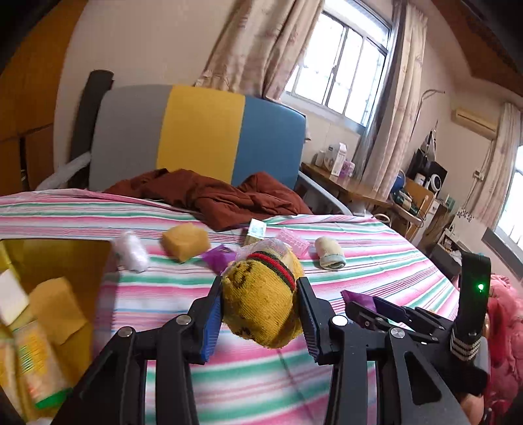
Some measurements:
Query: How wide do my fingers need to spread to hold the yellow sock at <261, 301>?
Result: That'd be about 39mm.
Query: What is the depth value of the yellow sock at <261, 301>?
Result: Roughly 94mm from the viewpoint.
